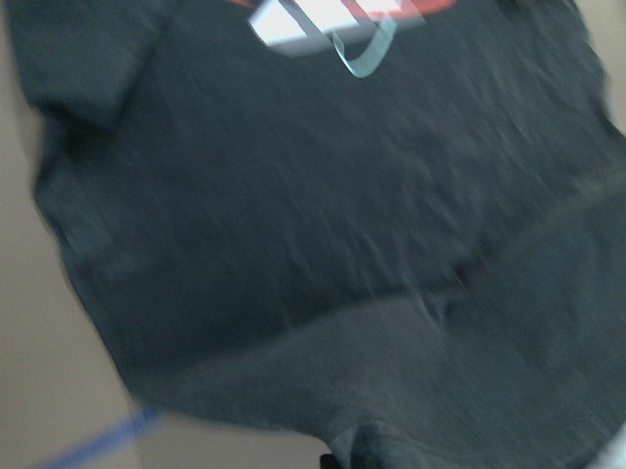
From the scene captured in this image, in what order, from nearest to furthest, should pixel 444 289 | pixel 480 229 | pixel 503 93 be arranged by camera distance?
1. pixel 444 289
2. pixel 480 229
3. pixel 503 93

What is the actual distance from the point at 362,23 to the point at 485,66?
13.8cm

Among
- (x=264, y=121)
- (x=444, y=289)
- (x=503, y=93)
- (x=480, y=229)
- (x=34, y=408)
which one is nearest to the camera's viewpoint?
(x=34, y=408)

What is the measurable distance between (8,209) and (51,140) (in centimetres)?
5.4

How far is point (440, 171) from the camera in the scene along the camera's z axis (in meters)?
0.41

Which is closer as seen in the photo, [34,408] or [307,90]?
[34,408]

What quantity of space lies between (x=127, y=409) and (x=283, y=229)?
0.17 m

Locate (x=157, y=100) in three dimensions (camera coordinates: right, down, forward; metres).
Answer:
(-0.115, -0.102, 0.337)

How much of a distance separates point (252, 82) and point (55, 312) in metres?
0.22

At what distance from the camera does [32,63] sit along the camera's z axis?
0.31 meters

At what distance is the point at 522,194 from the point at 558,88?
0.14 meters

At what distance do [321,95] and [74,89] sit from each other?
0.19m

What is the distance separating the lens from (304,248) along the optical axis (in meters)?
0.36

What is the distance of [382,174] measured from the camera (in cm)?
39.2

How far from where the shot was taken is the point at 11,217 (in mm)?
298

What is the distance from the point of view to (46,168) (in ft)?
1.00

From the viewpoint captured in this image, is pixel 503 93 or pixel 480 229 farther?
pixel 503 93

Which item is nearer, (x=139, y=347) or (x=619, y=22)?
(x=139, y=347)

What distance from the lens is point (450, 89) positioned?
0.43 meters

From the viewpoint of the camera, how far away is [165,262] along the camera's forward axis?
1.059ft

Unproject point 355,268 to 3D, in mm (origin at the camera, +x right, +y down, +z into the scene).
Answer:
(34, 25, 368)

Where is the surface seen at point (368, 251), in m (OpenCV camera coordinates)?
(0.045, 0.012, 0.374)

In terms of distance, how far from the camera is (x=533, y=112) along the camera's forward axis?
0.47m
